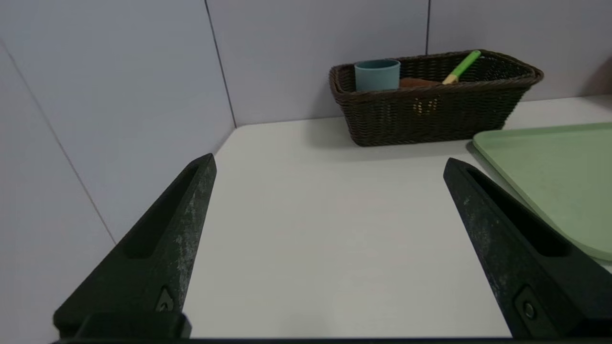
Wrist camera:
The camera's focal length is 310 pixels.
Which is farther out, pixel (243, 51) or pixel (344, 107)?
Pixel (243, 51) is deeper.
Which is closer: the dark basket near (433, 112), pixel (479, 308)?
Pixel (479, 308) is the nearer one.
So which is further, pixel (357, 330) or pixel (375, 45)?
Pixel (375, 45) sits farther back.
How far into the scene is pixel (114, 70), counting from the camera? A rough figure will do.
Roughly 14 inches from the viewpoint.
